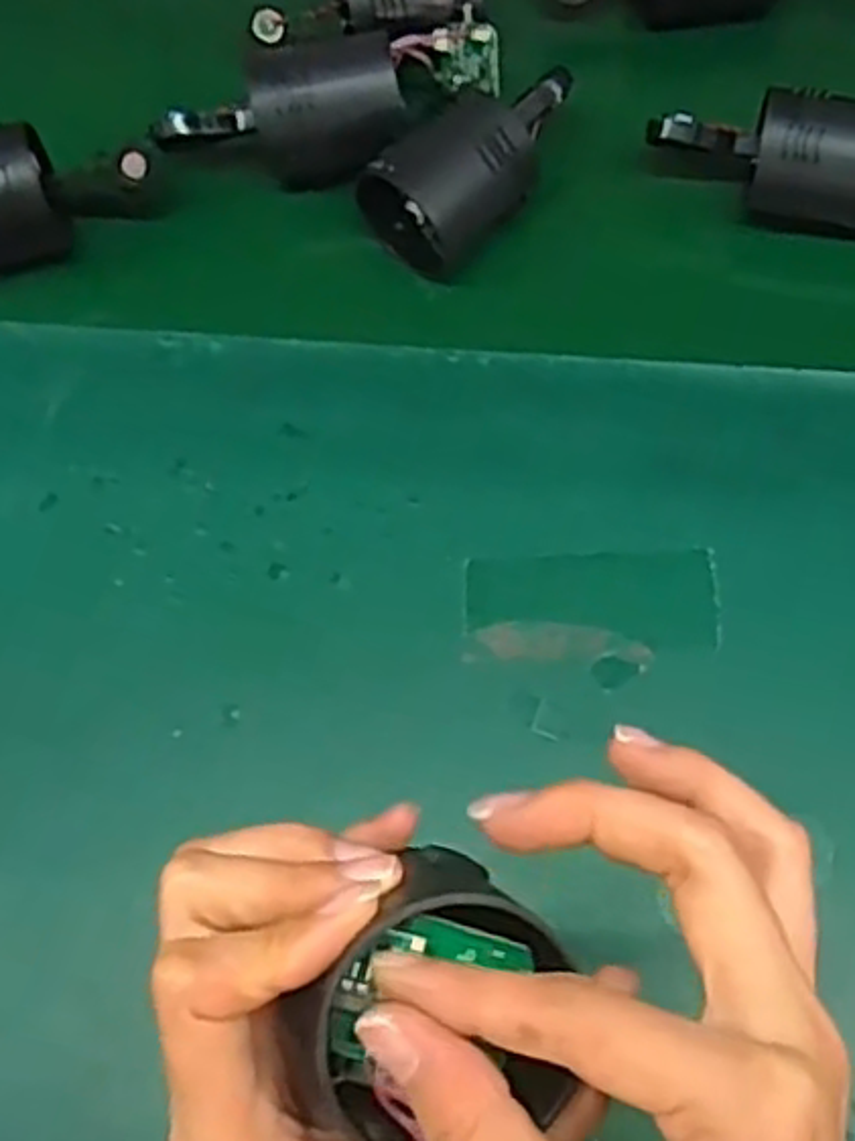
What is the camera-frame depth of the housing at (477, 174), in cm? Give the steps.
Opposite edges: (562, 67), (390, 250)
Actual size across the line of sight ≈ 11.5 cm
Size in the image = √((562 - 390)² + (250 - 67)²) = 251 px
Focal length ≈ 1160 px
Depth = focal length · actual size / size in the image = 1160 · 11.5 / 251 = 53.1 cm
